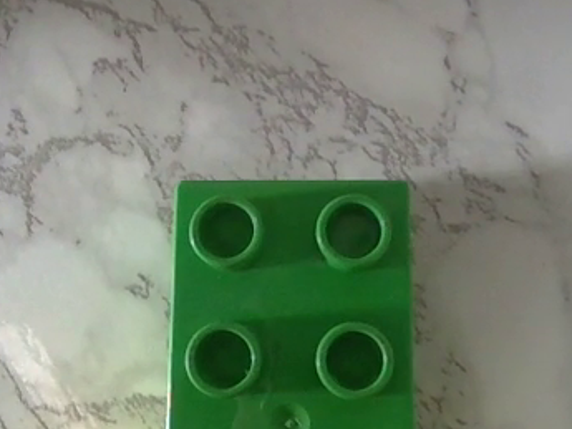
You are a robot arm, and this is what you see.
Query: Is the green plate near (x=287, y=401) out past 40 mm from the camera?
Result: Yes
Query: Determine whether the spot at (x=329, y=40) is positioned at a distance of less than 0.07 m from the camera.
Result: No
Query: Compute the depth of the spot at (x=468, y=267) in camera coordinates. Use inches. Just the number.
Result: 4.0
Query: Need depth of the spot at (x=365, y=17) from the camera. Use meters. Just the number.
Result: 0.113
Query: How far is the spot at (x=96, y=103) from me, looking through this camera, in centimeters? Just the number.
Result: 11.4
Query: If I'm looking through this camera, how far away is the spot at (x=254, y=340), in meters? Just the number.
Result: 0.080
